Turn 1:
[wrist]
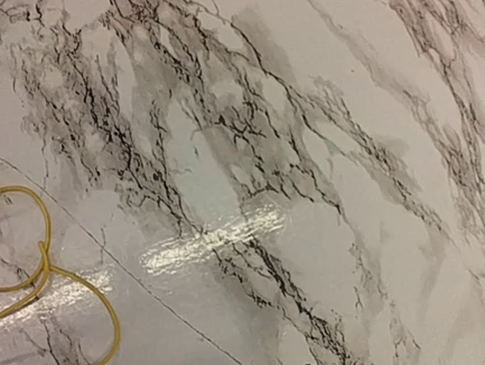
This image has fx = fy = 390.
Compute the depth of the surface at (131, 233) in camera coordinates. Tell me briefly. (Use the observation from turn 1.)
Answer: It's roughly 16.8 cm from the lens.
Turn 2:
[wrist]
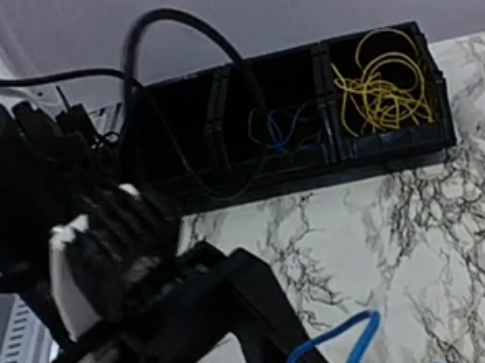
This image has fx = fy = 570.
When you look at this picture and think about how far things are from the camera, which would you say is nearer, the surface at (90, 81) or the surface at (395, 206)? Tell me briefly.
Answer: The surface at (395, 206), by the look of it.
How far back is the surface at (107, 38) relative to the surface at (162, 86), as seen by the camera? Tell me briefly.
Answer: My estimate is 10.8 cm.
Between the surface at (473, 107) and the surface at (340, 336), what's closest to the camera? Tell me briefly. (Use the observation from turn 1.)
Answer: The surface at (340, 336) is nearer the lens.
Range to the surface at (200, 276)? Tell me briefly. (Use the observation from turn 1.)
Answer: 17.2 cm, roughly.
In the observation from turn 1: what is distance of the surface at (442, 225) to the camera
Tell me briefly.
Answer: It's about 22.0 cm away.
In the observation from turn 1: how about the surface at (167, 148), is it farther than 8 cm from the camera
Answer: yes
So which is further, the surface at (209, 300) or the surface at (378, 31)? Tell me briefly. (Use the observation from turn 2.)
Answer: Farther: the surface at (378, 31)
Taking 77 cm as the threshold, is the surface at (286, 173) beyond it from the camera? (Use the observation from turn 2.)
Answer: no
